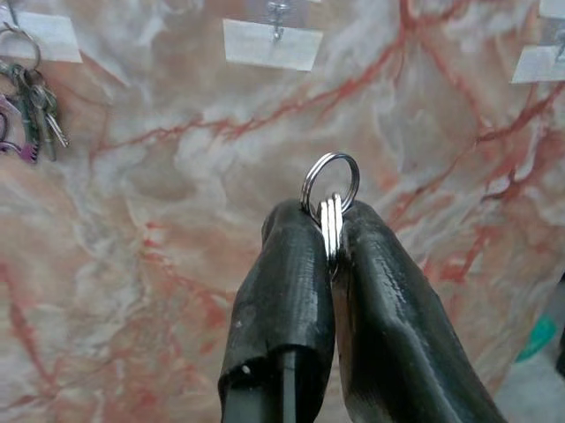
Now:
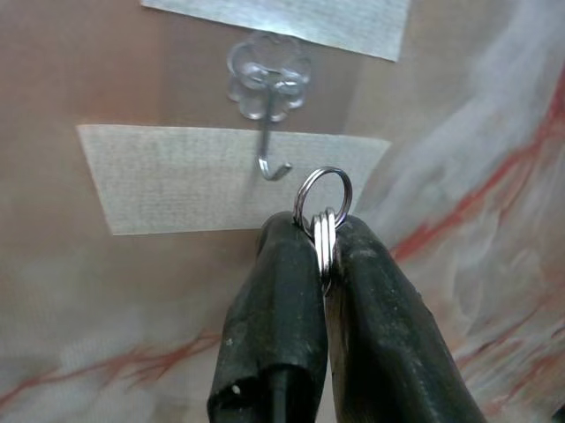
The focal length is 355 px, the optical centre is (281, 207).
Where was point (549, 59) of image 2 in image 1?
[389, 20]
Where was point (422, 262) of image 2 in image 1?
[353, 117]
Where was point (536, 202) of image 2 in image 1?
[412, 92]
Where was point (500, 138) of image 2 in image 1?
[377, 53]
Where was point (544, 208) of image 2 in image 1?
[419, 97]
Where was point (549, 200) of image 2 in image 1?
[421, 93]
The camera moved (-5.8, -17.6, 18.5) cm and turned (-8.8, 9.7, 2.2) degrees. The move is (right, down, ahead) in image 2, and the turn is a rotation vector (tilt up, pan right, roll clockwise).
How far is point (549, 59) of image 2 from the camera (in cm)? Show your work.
In image 1: (389, 20)
Lens distortion: small
Without the rotation = (389, 20) rotated by (8.8, -9.7, -2.2) degrees = (325, -51)
Parallax in x = 325 − 549 = -224 px
Pixels from centre = 325 − 281 = 44 px
Depth = (focal length × move right − pixels from centre × move ahead) / parallax = (355 × (-5.8) − 44 × 18.5) / (-224) = (-2059 − 814) / (-224) = -2873 / (-224) = 12.8 cm
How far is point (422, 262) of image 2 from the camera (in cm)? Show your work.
In image 1: (353, 117)
Lens distortion: small
Without the rotation = (353, 117) rotated by (8.8, -9.7, -2.2) degrees = (289, 57)
Parallax in y = 57 − 262 = -205 px
Pixels from centre = 57 − 207 = -150 px
Depth = (focal length × move down − pixels from centre × move ahead) / parallax = (355 × (-17.6) − (-150) × 18.5) / (-205) = (-6248 − (-2775)) / (-205) = -3473 / (-205) = 16.9 cm
